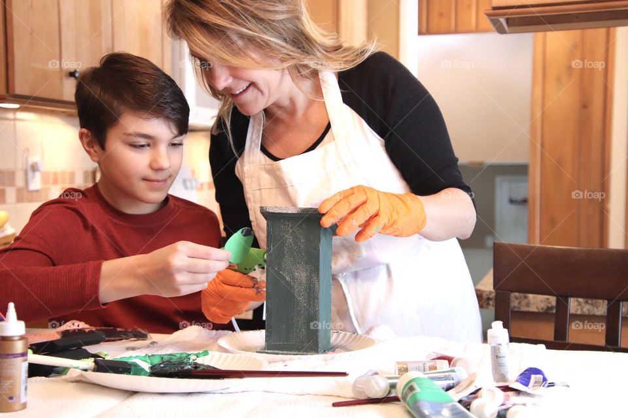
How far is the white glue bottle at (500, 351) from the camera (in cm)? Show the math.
Edges: (496, 320), (502, 383)
Physical size across the line of sight ≈ 8.3 cm
Size in pixels = √((502 − 496)² + (383 − 320)²) = 63 px
Focal length ≈ 650 px
Distance = focal length × physical size / size in pixels = 650 × 8.3 / 63 = 85.6 cm
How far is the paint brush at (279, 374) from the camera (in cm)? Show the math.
Edges: (190, 374), (348, 374)
Physical size across the line of sight ≈ 21.1 cm
Size in pixels = 348 − 190 = 158 px
Distance = focal length × physical size / size in pixels = 650 × 21.1 / 158 = 86.8 cm
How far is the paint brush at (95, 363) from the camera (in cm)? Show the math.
Edges: (27, 359), (146, 370)
Physical size across the line of sight ≈ 15.6 cm
Size in pixels = √((146 − 27)² + (370 − 359)²) = 120 px
Distance = focal length × physical size / size in pixels = 650 × 15.6 / 120 = 84.5 cm
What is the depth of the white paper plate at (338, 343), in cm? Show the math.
Edges: (217, 344), (372, 347)
Physical size across the line of sight ≈ 25.7 cm
Size in pixels = √((372 − 217)² + (347 − 344)²) = 155 px
Distance = focal length × physical size / size in pixels = 650 × 25.7 / 155 = 107.8 cm
